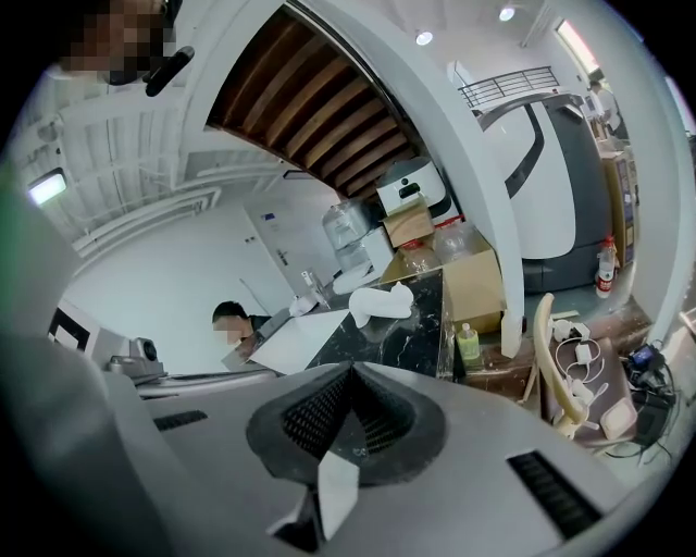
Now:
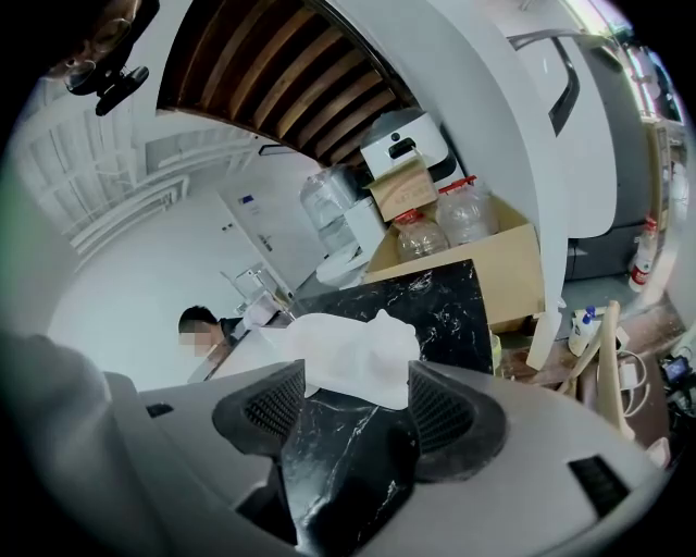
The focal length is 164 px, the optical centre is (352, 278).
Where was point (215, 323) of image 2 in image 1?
[246, 318]
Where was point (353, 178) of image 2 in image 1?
[368, 210]
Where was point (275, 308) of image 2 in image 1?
[316, 300]
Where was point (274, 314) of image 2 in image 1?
[314, 305]
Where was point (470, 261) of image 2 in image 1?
[441, 270]
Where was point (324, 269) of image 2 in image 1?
[340, 282]
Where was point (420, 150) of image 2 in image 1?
[423, 193]
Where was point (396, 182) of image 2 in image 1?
[403, 217]
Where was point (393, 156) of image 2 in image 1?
[402, 196]
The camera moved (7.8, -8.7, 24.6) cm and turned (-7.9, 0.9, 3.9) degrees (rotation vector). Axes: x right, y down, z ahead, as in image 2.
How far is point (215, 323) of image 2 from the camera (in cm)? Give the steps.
Same point in image 1: (246, 318)
Lens distortion: too large to triangulate
Depth by eye ~ 83.1 cm
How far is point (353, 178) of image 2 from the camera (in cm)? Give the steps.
Same point in image 1: (368, 210)
Lens distortion: too large to triangulate
Depth by eye ~ 134.3 cm
